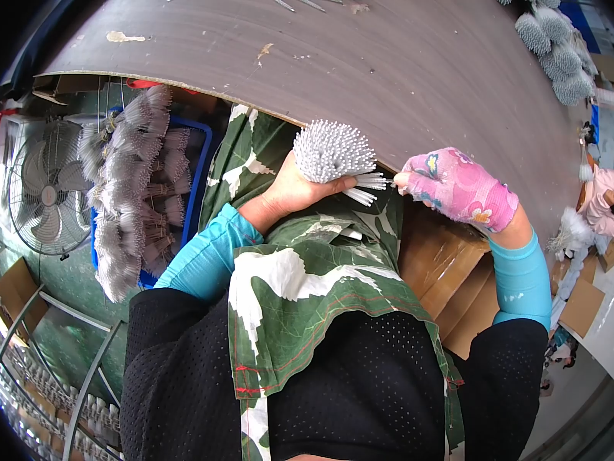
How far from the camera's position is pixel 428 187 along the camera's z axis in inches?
8.13

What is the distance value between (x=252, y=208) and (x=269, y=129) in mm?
135

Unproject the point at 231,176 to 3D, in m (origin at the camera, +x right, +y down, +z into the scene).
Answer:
(-0.114, -0.082, 0.336)

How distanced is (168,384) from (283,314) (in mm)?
114

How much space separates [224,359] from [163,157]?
632 mm

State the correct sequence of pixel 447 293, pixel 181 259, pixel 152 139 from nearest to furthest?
pixel 181 259 < pixel 447 293 < pixel 152 139

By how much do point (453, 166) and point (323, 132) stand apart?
135mm

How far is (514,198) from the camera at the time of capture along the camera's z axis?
15.7 centimetres

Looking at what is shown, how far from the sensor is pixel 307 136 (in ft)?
0.767

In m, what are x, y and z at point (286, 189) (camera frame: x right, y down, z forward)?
(-0.026, -0.051, 0.289)

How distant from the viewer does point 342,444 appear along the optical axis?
0.109 meters

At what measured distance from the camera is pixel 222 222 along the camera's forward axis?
285 mm

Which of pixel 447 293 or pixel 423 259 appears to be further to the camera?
pixel 423 259

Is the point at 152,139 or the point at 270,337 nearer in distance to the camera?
the point at 270,337

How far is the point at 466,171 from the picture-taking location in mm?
178

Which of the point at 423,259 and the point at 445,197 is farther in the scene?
the point at 423,259

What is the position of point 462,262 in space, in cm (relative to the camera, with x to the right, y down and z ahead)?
(32.8, 6.5, 41.7)

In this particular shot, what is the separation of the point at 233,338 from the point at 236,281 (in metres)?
0.051

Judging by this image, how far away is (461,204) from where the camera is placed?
0.604 ft

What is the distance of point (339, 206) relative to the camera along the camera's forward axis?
370 millimetres

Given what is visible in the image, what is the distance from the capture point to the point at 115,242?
0.484 m

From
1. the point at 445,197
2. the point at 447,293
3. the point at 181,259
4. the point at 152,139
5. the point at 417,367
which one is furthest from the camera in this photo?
the point at 152,139

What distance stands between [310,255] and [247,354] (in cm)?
12.1
